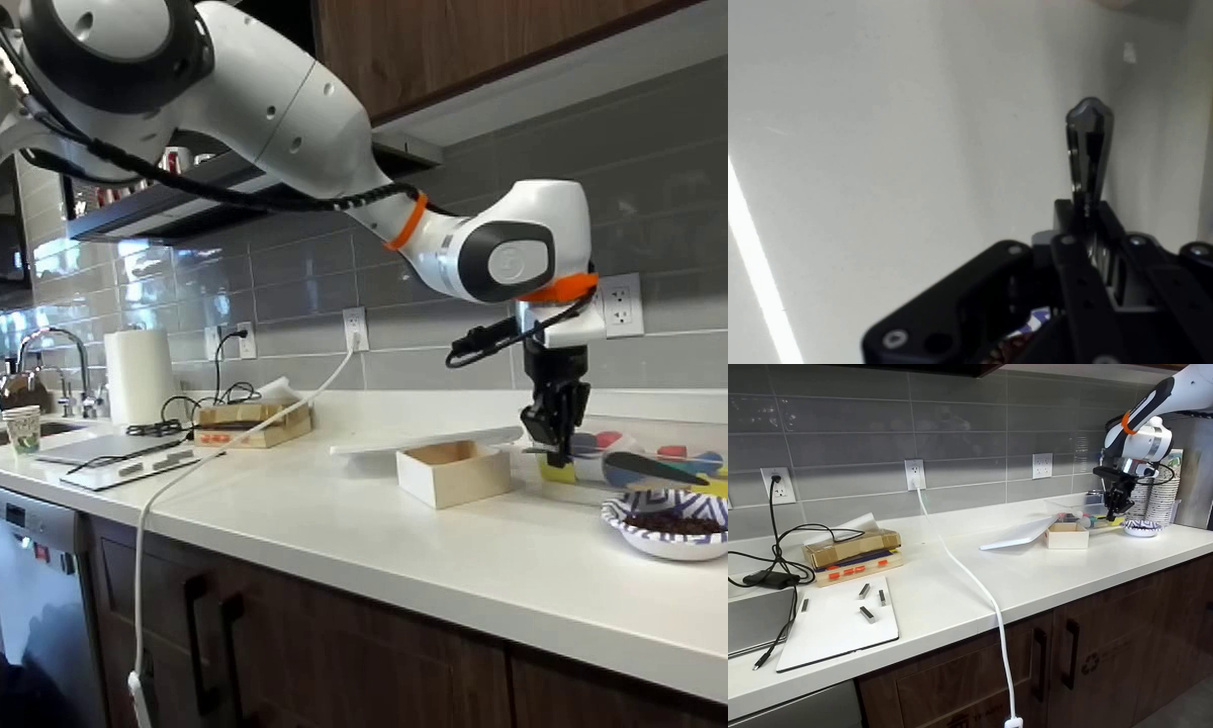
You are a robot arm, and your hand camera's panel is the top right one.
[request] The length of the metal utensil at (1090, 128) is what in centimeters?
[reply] 5.0
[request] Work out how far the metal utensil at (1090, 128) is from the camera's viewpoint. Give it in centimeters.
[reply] 15.6
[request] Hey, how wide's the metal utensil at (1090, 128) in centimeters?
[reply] 1.6
